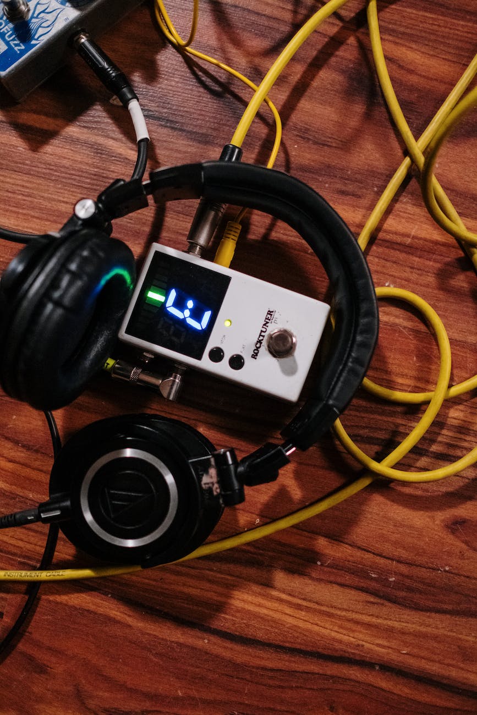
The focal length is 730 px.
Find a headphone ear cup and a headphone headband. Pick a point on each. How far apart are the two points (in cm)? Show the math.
Headphone ear cup: pixel (136, 489), depth ≈ 43.3 cm
Headphone headband: pixel (327, 252), depth ≈ 42.3 cm
Offset in the image plane ≈ 18.0 cm
Depth offset = 43.3 − 42.3 = 1.0 cm
Total distance = √(offset in the image plane² + depth offset²) = √(18.0² + 1.0²) = 18.0 cm
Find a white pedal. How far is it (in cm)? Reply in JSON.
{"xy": [224, 323], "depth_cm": 44.2}
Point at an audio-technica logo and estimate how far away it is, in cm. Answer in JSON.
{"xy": [127, 505], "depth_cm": 43.2}
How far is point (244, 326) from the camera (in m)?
0.442
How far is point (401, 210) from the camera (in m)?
0.489
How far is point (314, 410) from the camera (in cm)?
40.9
